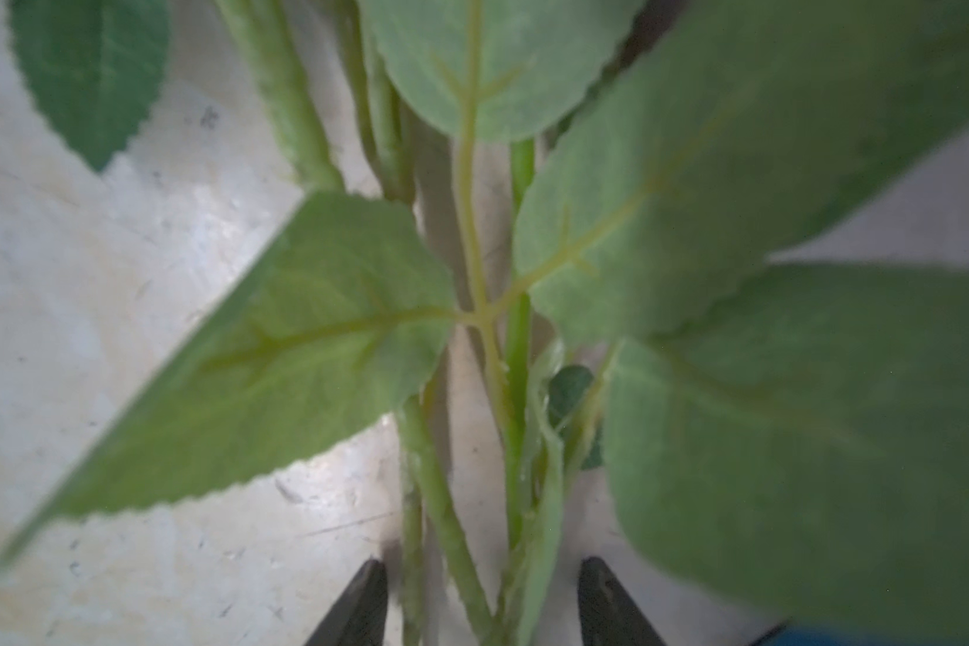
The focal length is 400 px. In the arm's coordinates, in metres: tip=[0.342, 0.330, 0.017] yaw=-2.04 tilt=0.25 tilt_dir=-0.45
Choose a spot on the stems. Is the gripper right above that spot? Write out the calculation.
Stems: pixel (447, 534)
Where the gripper would land: (489, 556)
Gap right in the image ≈ -0.009 m
Gap up in the image ≈ 0.014 m
Image right, in the arm's axes = (cos(yaw), sin(yaw)) = (cos(-2.04), sin(-2.04)) = (-0.452, -0.892)
Image up, in the arm's axes = (-sin(yaw), cos(yaw)) = (0.892, -0.452)
Move = gap right · image right + gap up · image up = -0.009 · (-0.452, -0.892) + 0.014 · (0.892, -0.452) = (0.017, 0.002) m
Goal = tip + move = (0.342, 0.330) + (0.017, 0.002) = (0.359, 0.332) m
Distance to move = √(0.017² + 0.002²) = 0.017 m
Lined up (within 0.02 m)? 0.017 < 0.02, so yes
